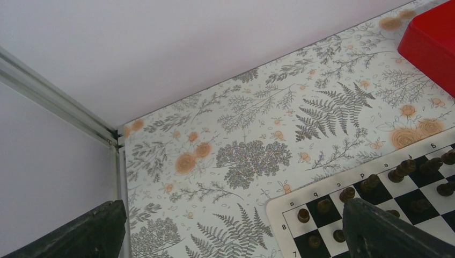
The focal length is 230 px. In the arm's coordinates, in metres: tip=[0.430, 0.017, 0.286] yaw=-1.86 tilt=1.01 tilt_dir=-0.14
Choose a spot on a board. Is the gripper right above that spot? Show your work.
Board: pixel (392, 195)
Spot straight below the gripper: (281, 254)
Offset right in the image ≈ 0.161 m
Offset up in the image ≈ 0.069 m
Image right, in the arm's axes = (cos(yaw), sin(yaw)) = (cos(-1.86), sin(-1.86)) = (-0.285, -0.958)
Image up, in the arm's axes = (-sin(yaw), cos(yaw)) = (0.958, -0.285)
Move = offset right · image right + offset up · image up = 0.161 · (-0.285, -0.958) + 0.069 · (0.958, -0.285) = (0.020, -0.174) m
Target = tip + move = (0.430, 0.017) + (0.020, -0.174) = (0.450, -0.157) m
Distance to move = √(0.020² + (-0.174)²) = 0.175 m
Lined up (within 0.02 m)? 0.175 ≥ 0.02, so no
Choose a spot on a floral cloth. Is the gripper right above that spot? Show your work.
Floral cloth: pixel (318, 112)
Spot straight below the gripper: (281, 254)
Offset right in the image ≈ 0.092 m
Offset up in the image ≈ 0.220 m
Image right, in the arm's axes = (cos(yaw), sin(yaw)) = (cos(-1.86), sin(-1.86)) = (-0.285, -0.958)
Image up, in the arm's axes = (-sin(yaw), cos(yaw)) = (0.958, -0.285)
Move = offset right · image right + offset up · image up = 0.092 · (-0.285, -0.958) + 0.220 · (0.958, -0.285) = (0.185, -0.151) m
Target = tip + move = (0.430, 0.017) + (0.185, -0.151) = (0.615, -0.134) m
Distance to move = √(0.185² + (-0.151)²) = 0.239 m
Lined up (within 0.02 m)? 0.239 ≥ 0.02, so no
